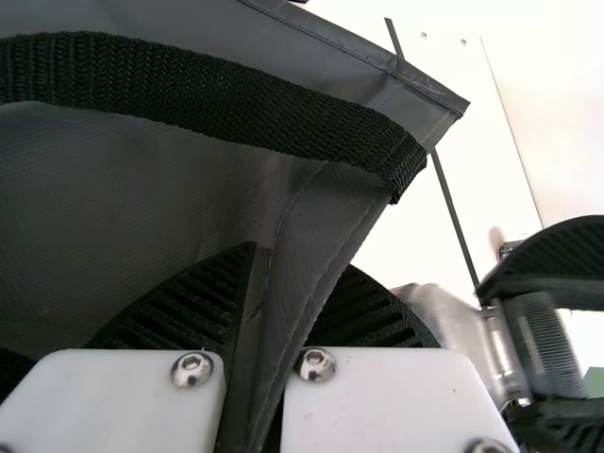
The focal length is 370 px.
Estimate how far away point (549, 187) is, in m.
0.698
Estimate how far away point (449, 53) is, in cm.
63.9
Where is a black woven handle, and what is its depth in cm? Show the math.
Location: (217, 99)
Edges: (204, 134), (222, 59)
Size in the image = sqrt((222 - 204)^2 + (134 - 59)^2) = 77 px
Actual size: about 2.8 cm
Distance = focal length * actual size / size in the image = 370 * 2.8 / 77 = 13.5 cm
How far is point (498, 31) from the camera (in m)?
0.711
